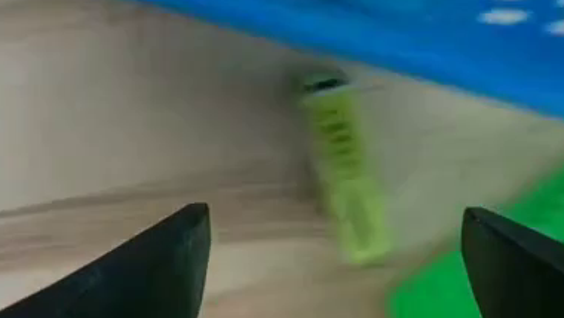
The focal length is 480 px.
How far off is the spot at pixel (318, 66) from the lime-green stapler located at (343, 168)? The lime-green stapler located at (343, 168) and the spot at pixel (318, 66) sit about 34 millimetres from each other.
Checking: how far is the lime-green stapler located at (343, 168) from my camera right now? Along the camera's viewing axis, the lime-green stapler located at (343, 168) is 155 millimetres out.
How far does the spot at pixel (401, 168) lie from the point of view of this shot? Along the camera's viewing axis, the spot at pixel (401, 168) is 174 millimetres out.
